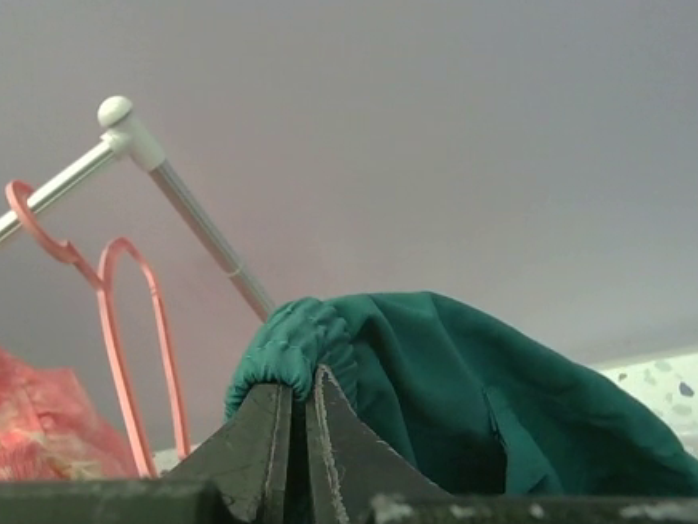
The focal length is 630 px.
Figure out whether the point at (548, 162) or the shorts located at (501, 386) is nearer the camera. the shorts located at (501, 386)
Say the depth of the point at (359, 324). 16.3 cm
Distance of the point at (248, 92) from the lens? 66.2 cm
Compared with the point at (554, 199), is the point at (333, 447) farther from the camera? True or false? false
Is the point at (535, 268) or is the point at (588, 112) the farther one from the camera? the point at (535, 268)
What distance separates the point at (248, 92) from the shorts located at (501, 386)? 53.5 cm
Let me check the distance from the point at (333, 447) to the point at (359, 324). 7.4 cm
